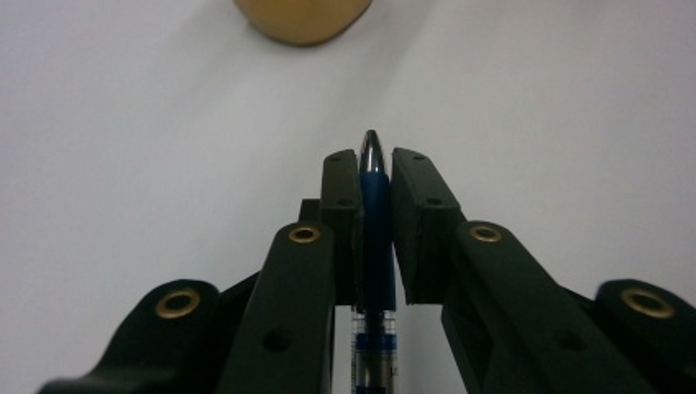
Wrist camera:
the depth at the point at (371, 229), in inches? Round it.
Judging by eye, the point at (371, 229) is 4 inches from the camera.
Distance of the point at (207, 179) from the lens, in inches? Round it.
Along the camera's viewing axis, the point at (207, 179) is 6 inches out.
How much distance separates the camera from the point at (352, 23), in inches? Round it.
In this image, the depth of the point at (352, 23) is roughly 8 inches.
